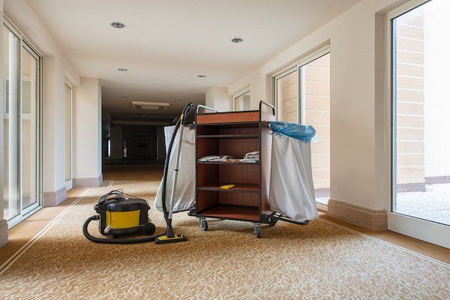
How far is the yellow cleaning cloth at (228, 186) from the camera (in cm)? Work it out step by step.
Edge pixels: (220, 188), (235, 185)
Real span: about 16.1 cm
Span in the image = sqrt((235 - 220)^2 + (188 - 185)^2) = 15 px
Focal length: about 290 px
Distance = focal length * real span / span in the image = 290 * 16.1 / 15 = 311.3 cm
